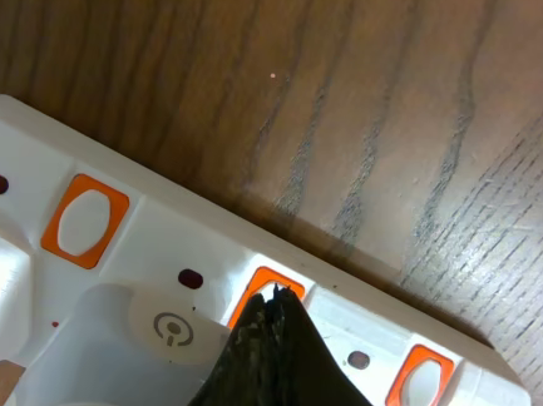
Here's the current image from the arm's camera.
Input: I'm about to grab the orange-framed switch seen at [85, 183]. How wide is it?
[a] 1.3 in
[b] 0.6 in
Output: [b]
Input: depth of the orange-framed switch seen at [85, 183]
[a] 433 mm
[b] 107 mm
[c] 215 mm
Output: [b]
